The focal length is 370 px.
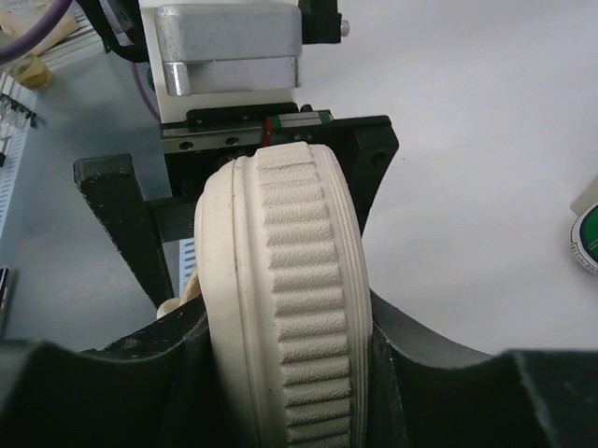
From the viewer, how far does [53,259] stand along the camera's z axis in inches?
22.00

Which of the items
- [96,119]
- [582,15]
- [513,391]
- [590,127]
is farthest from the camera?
[96,119]

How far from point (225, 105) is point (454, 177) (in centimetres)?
36.5

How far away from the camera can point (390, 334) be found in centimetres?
8.4

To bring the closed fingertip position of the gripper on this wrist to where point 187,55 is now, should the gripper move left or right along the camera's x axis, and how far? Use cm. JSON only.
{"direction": "left", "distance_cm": 2.7}

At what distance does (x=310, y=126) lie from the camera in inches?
6.21

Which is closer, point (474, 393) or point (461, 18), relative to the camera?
point (474, 393)

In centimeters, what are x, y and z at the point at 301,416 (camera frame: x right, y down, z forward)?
(0.1, 4.3, 8.2)

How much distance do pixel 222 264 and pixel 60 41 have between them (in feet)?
3.364

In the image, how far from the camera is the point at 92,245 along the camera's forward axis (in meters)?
0.549

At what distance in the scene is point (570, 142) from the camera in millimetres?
422

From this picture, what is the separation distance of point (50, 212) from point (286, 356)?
669mm

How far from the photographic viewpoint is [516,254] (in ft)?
1.270

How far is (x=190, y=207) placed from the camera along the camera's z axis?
172 millimetres

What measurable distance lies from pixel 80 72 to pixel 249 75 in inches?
33.13

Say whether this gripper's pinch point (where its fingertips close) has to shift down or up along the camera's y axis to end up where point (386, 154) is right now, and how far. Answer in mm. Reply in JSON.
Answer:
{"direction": "up", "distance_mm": 54}

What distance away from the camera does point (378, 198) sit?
0.459 metres

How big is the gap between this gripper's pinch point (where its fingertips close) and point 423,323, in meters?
0.283

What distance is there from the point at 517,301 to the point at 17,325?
65.2 cm

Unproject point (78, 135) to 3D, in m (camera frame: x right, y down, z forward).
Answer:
(-0.410, -0.170, 0.673)

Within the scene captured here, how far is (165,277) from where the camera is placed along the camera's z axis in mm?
174

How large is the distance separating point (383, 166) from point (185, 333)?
0.415 feet

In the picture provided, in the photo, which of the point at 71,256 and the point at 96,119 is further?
the point at 96,119

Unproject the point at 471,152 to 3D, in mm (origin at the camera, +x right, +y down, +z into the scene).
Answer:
(213, -92, 450)

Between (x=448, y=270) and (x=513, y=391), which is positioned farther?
(x=448, y=270)

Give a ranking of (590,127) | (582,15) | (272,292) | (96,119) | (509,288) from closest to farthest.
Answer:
1. (272,292)
2. (509,288)
3. (590,127)
4. (582,15)
5. (96,119)

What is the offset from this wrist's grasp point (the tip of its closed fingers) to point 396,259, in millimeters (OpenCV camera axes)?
(116, 17, 271)
